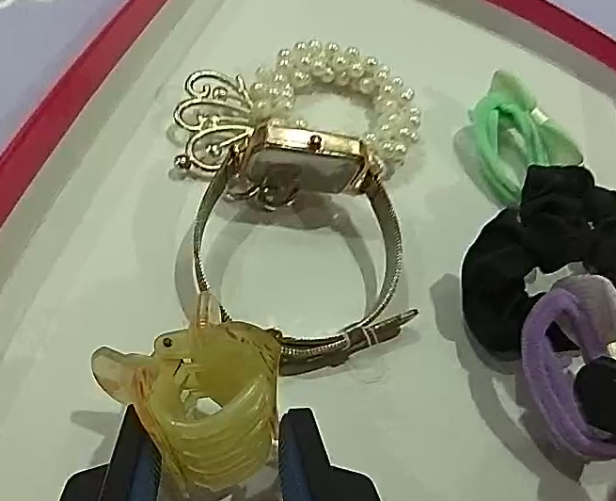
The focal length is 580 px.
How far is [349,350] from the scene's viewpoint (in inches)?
5.94

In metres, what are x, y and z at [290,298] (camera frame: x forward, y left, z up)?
(0.156, 0.005, -0.013)

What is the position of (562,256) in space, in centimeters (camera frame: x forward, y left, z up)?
(15.3, -7.2, -0.1)

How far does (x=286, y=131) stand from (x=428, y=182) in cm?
6.1

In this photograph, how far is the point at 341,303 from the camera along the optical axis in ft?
0.523

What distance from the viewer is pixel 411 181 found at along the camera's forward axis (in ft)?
0.625

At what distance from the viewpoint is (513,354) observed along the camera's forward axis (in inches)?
6.54

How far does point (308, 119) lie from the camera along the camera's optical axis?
0.189 m

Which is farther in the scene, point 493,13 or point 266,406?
point 493,13

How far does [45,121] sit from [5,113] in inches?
1.00

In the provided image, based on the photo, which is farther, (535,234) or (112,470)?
(535,234)

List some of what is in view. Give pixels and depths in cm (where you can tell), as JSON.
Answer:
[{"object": "red-rimmed tray", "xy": [20, 168], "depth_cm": 13.2}, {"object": "black scrunchie", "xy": [556, 243], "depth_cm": 15.3}, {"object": "lilac hair tie", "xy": [558, 379]}, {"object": "pearl bracelet", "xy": [344, 83]}, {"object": "wristwatch", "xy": [302, 215], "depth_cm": 17.1}, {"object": "mint green hair tie", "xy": [513, 135]}]

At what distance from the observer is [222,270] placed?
0.505 feet

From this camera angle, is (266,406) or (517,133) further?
(517,133)

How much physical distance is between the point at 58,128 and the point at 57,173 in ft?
0.041

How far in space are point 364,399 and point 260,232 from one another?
5.5cm

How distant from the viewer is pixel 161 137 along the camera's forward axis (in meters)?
0.170

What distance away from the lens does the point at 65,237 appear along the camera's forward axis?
0.475 feet
